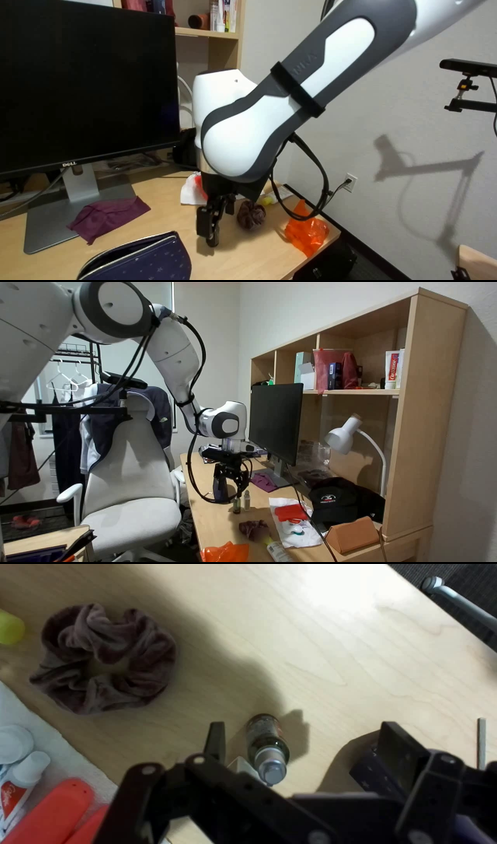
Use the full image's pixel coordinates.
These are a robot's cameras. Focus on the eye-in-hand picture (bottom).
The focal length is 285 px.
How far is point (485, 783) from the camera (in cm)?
11.0
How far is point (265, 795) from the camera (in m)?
0.088
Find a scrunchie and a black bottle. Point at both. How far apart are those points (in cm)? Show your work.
Scrunchie: at (106, 645), depth ≈ 18.9 cm
Black bottle: at (268, 747), depth ≈ 18.7 cm
Difference across the image ≈ 12.6 cm
Depth difference = 18.9 - 18.7 = 0.2 cm
Total distance = √(difference across the image² + depth difference²) = √(12.6² + 0.2²) = 12.6 cm
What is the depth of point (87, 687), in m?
0.214
